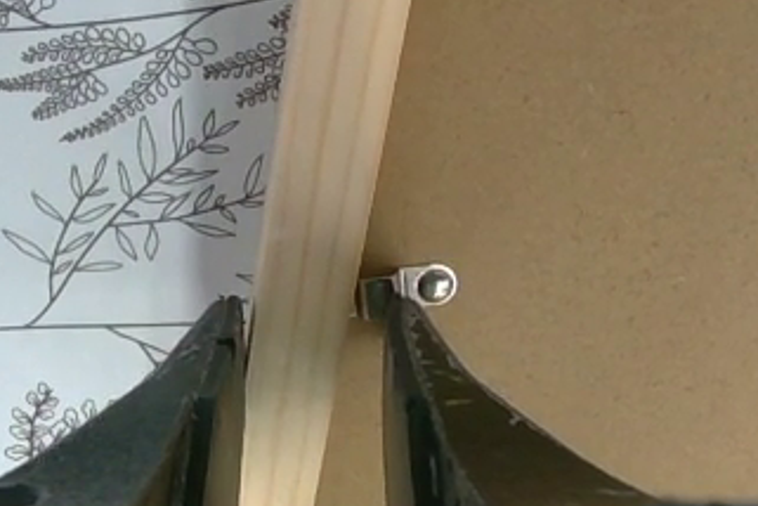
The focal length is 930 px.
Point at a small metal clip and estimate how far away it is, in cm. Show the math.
Pixel: (430, 284)
Edge pixels: (355, 302), (455, 277)
Apparent span = √((455 − 355)² + (302 − 277)²) = 103 px
True span ≈ 1.8 cm
Distance from the camera = focal length × true span ÷ apparent span = 930 × 1.8 ÷ 103 = 16.3 cm
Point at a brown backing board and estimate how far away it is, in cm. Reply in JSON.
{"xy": [728, 135], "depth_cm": 14.9}
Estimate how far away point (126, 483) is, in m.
0.078
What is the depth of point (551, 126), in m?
0.147
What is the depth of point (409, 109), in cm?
14.5
